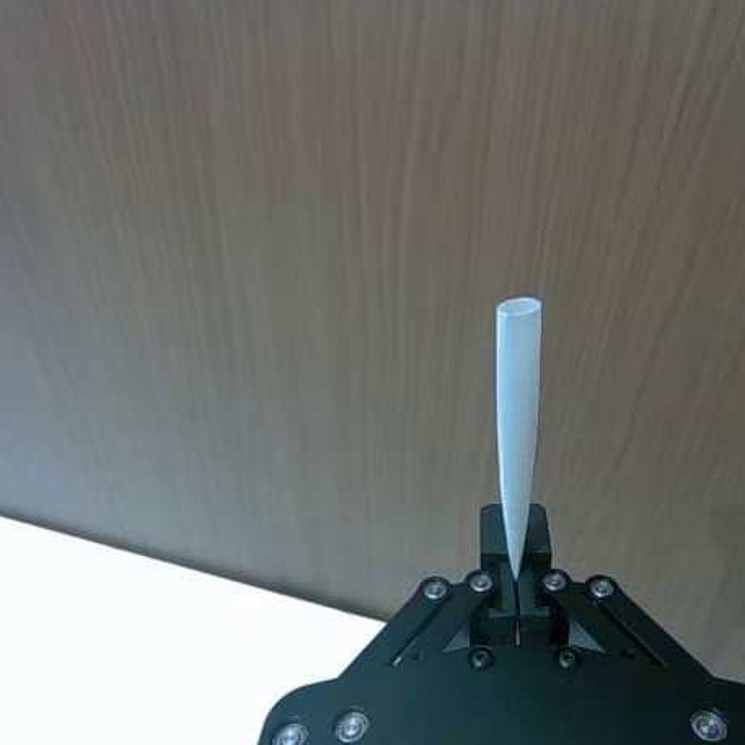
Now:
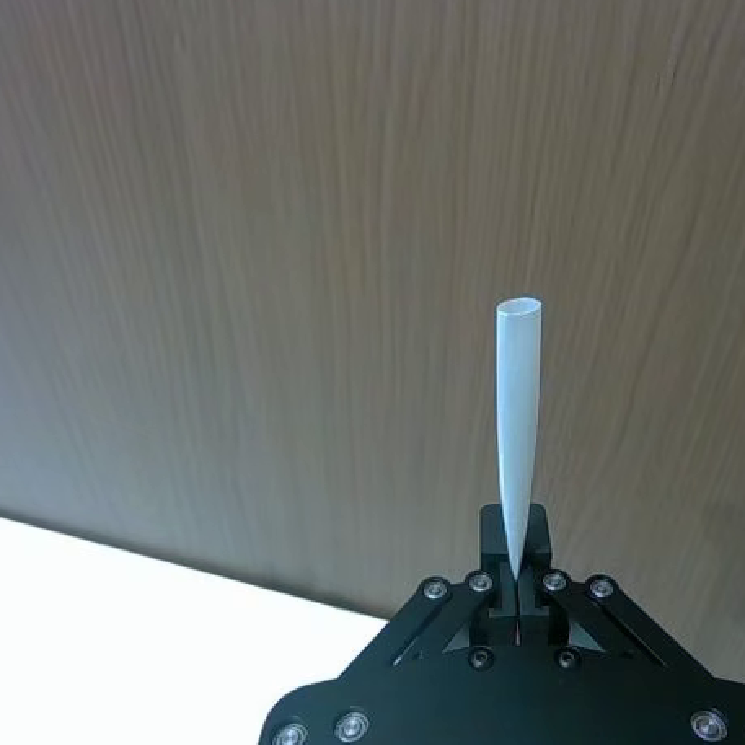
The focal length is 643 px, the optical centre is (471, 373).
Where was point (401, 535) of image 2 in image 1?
[410, 540]
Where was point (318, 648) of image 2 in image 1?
[327, 650]
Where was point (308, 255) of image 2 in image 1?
[327, 271]
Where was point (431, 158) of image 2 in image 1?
[448, 182]
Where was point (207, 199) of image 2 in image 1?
[229, 217]
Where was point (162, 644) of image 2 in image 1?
[174, 647]
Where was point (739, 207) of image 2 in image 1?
[742, 232]
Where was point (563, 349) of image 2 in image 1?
[571, 363]
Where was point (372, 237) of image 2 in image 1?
[389, 255]
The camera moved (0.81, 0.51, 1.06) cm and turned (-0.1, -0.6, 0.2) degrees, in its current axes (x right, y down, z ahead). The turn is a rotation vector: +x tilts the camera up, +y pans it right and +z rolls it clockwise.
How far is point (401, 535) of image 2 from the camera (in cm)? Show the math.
Match in image 1: (410, 540)
Lens distortion: small
Without the rotation = (410, 540) rotated by (0.1, 0.6, -0.2) degrees = (417, 539)
Parallax in x = 417 - 401 = 16 px
Pixels from centre = 417 - 471 = -54 px
Depth = (focal length * move right - pixels from centre * move ahead) / parallax = (643 * 0.81 - (-54) * 1.06) / 16 = (520.83 - (-57.24)) / 16 = 578.07 / 16 = 36.1 cm
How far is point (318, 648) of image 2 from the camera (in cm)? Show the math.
Match in image 1: (327, 650)
Lens distortion: small
Without the rotation = (327, 650) rotated by (0.1, 0.6, -0.2) degrees = (335, 649)
Parallax in x = 335 - 318 = 17 px
Pixels from centre = 335 - 471 = -136 px
Depth = (focal length * move right - pixels from centre * move ahead) / parallax = (643 * 0.81 - (-136) * 1.06) / 17 = (520.83 - (-144.16)) / 17 = 664.99 / 17 = 39.1 cm
